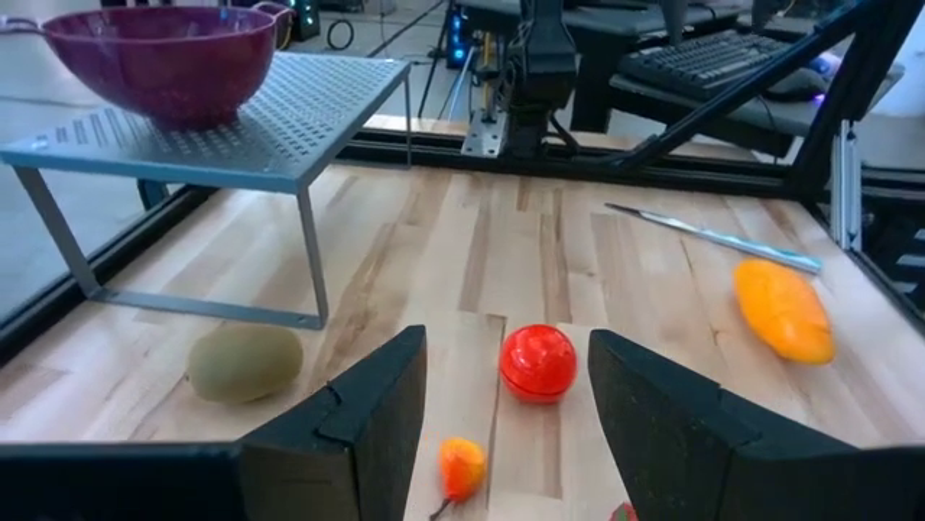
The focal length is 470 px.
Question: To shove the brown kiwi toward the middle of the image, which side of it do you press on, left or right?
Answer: Left

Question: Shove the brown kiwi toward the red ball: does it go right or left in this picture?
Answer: Right

